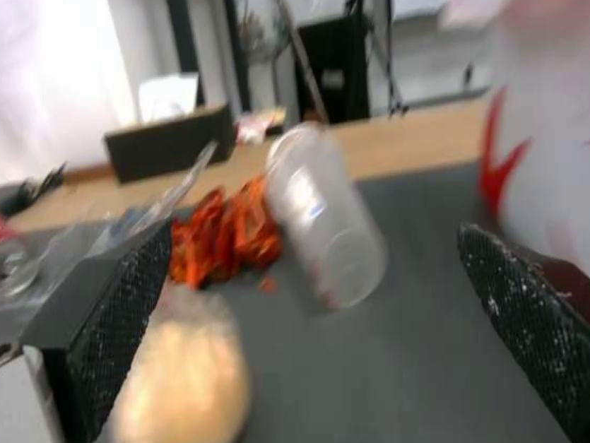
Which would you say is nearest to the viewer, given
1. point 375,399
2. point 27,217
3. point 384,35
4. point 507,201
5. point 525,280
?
point 525,280

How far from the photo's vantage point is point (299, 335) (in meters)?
0.279

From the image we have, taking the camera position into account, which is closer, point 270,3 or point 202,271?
point 202,271

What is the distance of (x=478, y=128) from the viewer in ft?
1.882

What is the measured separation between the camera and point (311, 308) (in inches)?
11.84

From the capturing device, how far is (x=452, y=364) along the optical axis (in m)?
0.233

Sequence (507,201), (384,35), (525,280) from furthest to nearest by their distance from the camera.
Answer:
(384,35) > (507,201) > (525,280)

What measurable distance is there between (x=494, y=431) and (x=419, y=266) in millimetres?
137

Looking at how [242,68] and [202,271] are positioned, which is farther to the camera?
[242,68]

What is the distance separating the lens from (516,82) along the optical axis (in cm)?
23.7

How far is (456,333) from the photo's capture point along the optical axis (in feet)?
0.831

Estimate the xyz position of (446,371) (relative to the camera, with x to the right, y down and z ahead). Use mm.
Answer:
(100, 74, 230)

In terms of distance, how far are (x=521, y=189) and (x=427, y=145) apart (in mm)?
307

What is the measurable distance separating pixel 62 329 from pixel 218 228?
0.987 feet

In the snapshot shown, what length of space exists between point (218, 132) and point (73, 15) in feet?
1.173

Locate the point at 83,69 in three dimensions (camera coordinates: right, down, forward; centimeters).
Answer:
(-42.2, -22.7, 66.1)

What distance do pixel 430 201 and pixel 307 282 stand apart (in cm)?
17.9

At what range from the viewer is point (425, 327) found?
262 millimetres

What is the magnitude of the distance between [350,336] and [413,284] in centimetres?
7.3

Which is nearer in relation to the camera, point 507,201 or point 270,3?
point 507,201

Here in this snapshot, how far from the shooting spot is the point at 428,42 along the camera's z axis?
99.30 inches

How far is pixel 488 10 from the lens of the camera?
192 millimetres

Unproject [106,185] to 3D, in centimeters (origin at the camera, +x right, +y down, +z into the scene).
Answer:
(-37.6, -5.4, 66.7)
